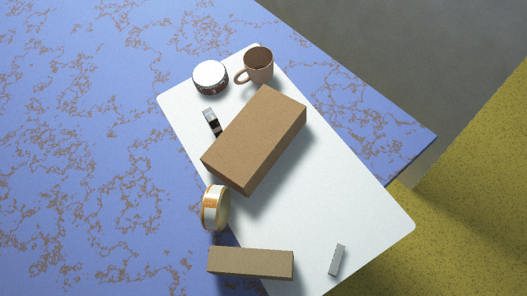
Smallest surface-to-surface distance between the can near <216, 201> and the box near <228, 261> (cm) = 3
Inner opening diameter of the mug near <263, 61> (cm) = 7
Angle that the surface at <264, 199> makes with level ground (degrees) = 0
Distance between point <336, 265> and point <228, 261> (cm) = 19
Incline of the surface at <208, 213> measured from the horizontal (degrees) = 30
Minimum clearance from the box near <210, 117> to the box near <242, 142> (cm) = 2
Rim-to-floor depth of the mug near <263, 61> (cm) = 6
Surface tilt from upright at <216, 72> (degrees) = 90
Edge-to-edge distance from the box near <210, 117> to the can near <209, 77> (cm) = 9
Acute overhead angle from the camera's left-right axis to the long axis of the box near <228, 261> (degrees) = 5
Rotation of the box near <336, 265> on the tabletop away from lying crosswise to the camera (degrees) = 67
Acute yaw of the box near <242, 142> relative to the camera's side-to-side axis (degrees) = 54
